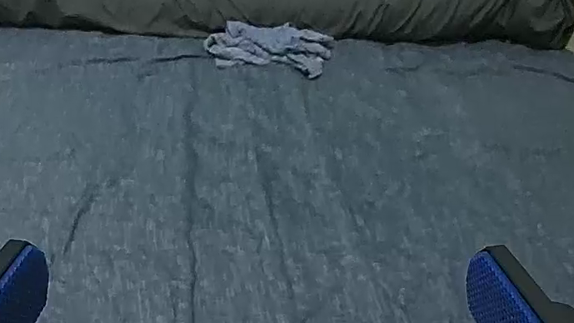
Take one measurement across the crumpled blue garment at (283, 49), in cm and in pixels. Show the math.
True size ~ 26.1 cm
Edge pixels: (206, 38), (330, 56)
Size in pixels = sqrt((330 - 206)**2 + (56 - 38)**2) = 125 px
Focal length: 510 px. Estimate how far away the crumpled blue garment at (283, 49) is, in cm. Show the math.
Depth = focal length * true size / size in pixels = 510 * 26.1 / 125 = 106.5 cm
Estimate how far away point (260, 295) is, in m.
0.535
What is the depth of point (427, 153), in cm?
80.1
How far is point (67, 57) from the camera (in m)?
0.943
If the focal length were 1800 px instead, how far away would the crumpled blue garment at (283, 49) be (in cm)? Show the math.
Depth = focal length * true size / size in pixels = 1800 * 26.1 / 125 = 375.8 cm
